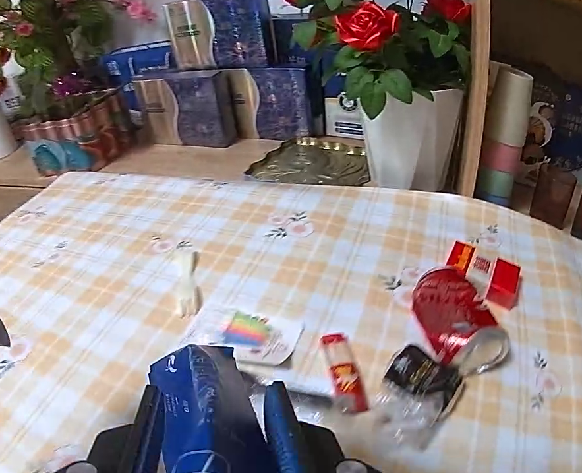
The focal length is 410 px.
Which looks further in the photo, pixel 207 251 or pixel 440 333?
pixel 207 251

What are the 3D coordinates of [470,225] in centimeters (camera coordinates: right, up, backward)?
(25.1, 2.2, -52.7)

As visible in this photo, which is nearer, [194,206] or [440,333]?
[440,333]

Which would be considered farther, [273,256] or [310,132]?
[310,132]

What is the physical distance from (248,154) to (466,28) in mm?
495

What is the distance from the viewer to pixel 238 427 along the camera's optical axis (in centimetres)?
9.0

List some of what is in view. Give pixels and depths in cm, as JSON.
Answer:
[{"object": "table", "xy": [345, 218], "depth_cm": 54.7}, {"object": "red pack", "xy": [486, 273], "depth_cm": 41.4}, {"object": "small red tube", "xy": [345, 378], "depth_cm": 32.8}]

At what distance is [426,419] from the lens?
0.917 feet

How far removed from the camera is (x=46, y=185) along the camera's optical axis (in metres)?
0.843

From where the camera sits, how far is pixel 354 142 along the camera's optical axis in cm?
83.4

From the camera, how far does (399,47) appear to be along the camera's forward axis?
0.474 m

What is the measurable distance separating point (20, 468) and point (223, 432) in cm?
31.1

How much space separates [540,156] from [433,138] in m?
0.281

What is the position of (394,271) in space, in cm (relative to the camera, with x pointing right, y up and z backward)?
(11.9, -3.7, -45.3)

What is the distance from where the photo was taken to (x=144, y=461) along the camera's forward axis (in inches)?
2.86

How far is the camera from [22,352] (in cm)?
36.0

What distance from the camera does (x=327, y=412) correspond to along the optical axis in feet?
1.016

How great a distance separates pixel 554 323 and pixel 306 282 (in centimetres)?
29.3
